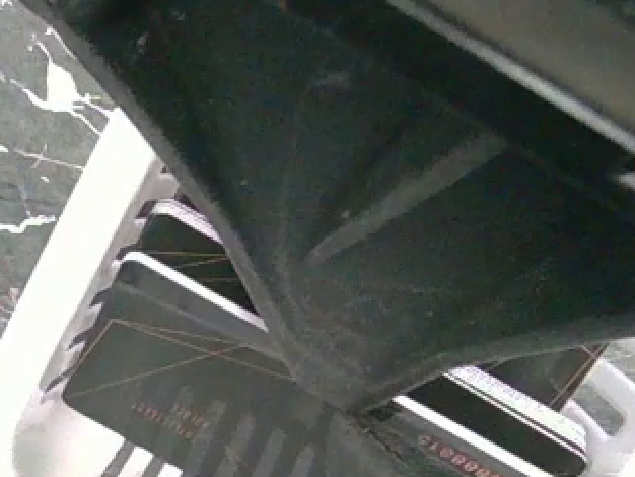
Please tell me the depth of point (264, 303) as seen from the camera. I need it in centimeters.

roughly 12 cm

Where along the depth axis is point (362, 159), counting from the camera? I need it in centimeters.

roughly 10 cm

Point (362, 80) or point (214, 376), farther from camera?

point (214, 376)

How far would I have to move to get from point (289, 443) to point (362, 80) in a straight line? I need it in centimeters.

roughly 10 cm

